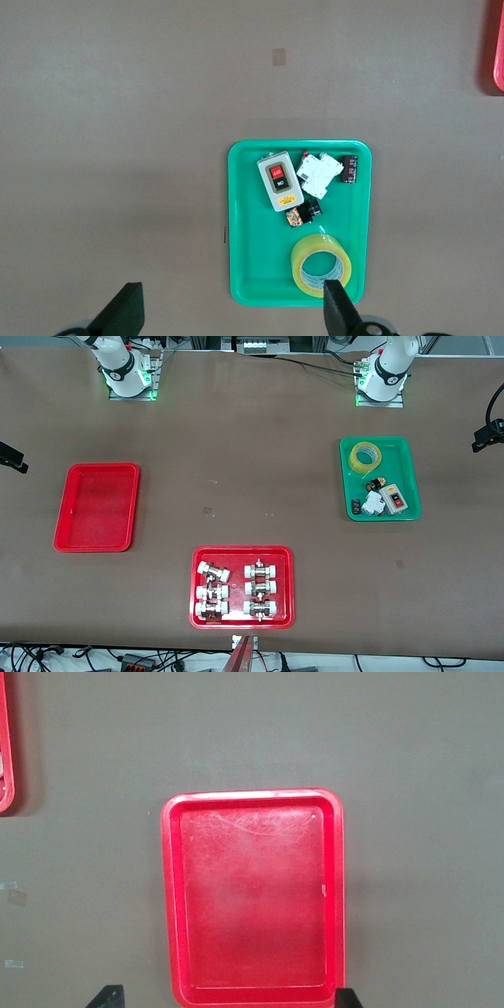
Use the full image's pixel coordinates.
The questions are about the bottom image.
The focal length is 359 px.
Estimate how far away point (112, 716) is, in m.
0.539
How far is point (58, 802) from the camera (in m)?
0.557
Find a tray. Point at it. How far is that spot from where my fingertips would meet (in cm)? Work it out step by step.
Where the fingertips would meet: at (233, 995), depth ≈ 16.4 cm
Tray: at (259, 900), depth ≈ 55.9 cm
Forward = object depth - fingertip depth = 55.9 - 16.4 = 39.5 cm
Right of the fingertips ≈ 1.5 cm
Down from the fingertips ≈ -0.5 cm
Straight-line distance = √(forward² + right² + down²) = √(39.5² + 1.5² + (-0.5)²) = 39.5 cm
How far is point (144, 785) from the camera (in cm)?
54.8
